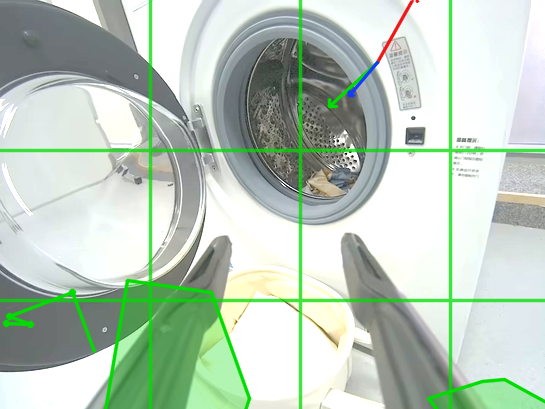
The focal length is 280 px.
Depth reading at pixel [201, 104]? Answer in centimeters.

55 cm

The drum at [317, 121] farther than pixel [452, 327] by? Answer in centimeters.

38 cm

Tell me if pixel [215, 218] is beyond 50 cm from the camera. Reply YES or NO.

YES

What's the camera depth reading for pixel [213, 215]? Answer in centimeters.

68 cm

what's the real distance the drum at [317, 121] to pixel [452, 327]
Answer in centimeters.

59 cm

